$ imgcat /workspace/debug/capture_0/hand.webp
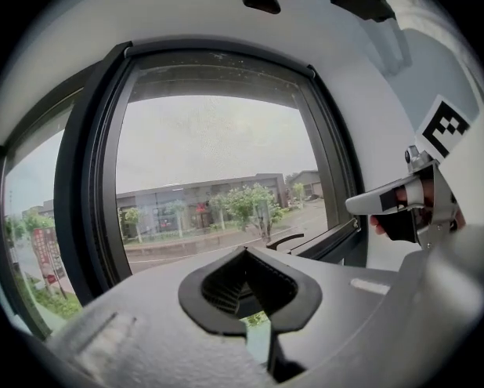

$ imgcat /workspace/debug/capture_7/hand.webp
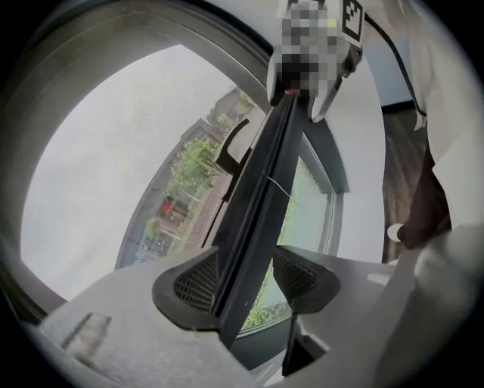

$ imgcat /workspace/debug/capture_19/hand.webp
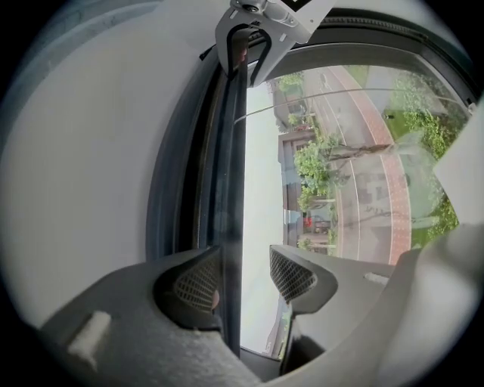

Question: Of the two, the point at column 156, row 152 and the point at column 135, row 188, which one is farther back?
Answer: the point at column 156, row 152

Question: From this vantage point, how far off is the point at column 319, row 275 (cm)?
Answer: about 4.4 centimeters

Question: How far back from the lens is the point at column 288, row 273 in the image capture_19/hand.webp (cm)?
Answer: about 6.9 centimeters

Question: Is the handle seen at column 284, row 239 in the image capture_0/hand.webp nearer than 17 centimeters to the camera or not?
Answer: no

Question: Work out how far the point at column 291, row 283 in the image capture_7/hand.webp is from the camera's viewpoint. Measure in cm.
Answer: about 6.6 centimeters

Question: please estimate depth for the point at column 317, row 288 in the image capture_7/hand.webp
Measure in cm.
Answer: about 4.2 centimeters

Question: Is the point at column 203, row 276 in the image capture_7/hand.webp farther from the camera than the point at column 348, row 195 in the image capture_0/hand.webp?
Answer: no

